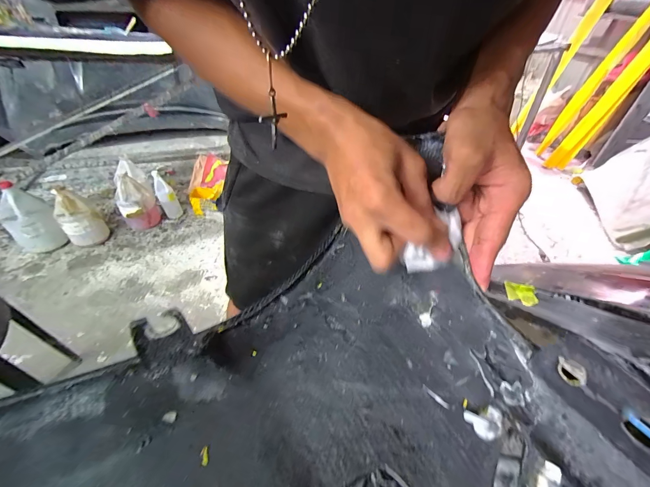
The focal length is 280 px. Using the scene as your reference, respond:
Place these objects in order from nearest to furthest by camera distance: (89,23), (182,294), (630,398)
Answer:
(630,398) → (182,294) → (89,23)

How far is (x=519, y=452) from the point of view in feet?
0.562

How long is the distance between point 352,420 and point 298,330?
0.087 metres

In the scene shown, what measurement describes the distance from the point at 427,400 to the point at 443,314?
6.5 centimetres

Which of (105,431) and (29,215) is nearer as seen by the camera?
(105,431)

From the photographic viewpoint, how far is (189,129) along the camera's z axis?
8.112 feet

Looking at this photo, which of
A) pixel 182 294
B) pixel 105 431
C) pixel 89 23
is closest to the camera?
pixel 105 431

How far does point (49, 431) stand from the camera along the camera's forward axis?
191 mm

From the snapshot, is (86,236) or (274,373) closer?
(274,373)

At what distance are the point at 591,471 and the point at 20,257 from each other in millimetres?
1926

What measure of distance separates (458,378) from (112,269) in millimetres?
1513

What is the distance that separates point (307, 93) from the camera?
0.240m

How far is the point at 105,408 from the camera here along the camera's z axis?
0.675ft

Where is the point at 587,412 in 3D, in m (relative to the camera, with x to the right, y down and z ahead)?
(0.134, 0.086, 0.143)

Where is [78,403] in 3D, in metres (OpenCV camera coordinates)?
(-0.182, 0.118, 0.207)

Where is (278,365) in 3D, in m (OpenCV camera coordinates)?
(-0.040, 0.104, 0.238)

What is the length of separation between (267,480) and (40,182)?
2374mm

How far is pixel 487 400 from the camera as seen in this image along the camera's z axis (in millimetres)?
191

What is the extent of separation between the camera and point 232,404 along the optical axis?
0.216m

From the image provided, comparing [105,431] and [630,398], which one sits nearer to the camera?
[630,398]

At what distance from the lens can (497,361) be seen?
0.200m

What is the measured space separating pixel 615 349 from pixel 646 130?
2586 mm

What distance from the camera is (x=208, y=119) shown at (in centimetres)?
241.5
